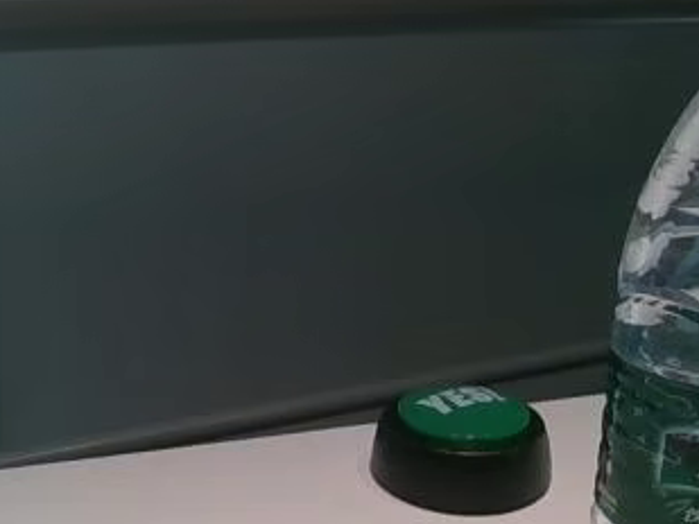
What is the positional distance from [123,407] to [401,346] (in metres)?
0.347

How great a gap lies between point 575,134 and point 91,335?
0.624 meters

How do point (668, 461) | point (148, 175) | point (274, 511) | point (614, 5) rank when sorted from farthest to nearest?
1. point (148, 175)
2. point (614, 5)
3. point (274, 511)
4. point (668, 461)

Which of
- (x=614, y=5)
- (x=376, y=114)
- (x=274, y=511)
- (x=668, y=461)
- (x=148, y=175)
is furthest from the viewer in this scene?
(x=376, y=114)

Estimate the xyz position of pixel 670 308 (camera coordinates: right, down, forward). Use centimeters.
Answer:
(8.9, 1.4, 26.0)

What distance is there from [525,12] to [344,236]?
340 millimetres

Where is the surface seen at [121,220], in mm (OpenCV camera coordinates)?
(-238, -43, 909)

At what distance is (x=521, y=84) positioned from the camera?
1077 mm

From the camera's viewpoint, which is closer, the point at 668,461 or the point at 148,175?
the point at 668,461

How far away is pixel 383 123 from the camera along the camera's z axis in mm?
1013

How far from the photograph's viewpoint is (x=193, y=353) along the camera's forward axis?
98.3cm

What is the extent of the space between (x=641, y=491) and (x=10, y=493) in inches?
11.64

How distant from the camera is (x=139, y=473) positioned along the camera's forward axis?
0.440m

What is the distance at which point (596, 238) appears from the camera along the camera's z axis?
46.19 inches

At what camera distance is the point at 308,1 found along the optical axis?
0.681 metres

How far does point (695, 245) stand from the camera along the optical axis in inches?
10.09

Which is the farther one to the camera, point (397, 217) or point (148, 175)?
point (397, 217)

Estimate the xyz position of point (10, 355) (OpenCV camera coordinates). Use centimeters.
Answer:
(-35.7, 9.8, 89.6)

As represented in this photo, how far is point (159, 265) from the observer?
940 mm

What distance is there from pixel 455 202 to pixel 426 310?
0.442 feet

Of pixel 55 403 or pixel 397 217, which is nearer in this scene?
pixel 55 403

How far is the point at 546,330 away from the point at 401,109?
1.180 feet

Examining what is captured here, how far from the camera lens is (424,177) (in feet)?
3.458
